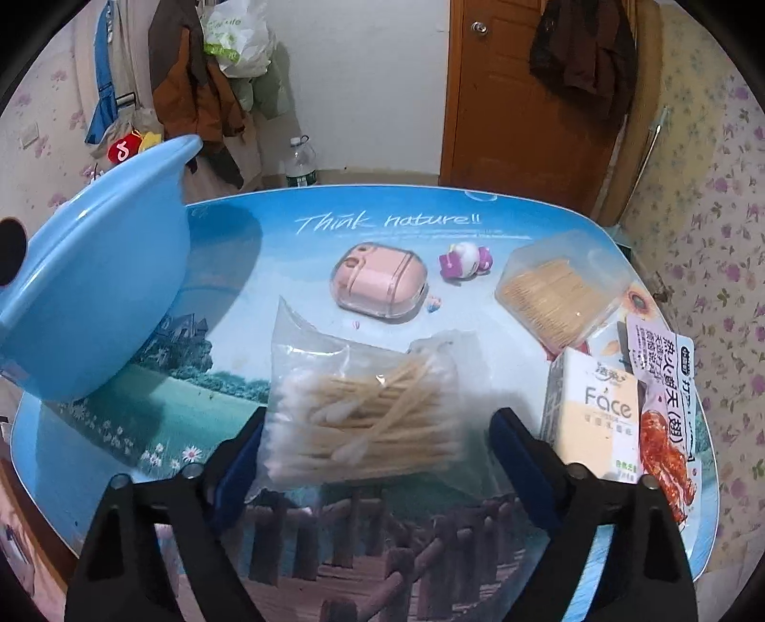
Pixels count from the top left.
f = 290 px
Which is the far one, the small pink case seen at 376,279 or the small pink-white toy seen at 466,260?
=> The small pink-white toy.
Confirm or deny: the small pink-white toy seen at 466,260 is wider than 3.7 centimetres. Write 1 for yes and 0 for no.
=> 0
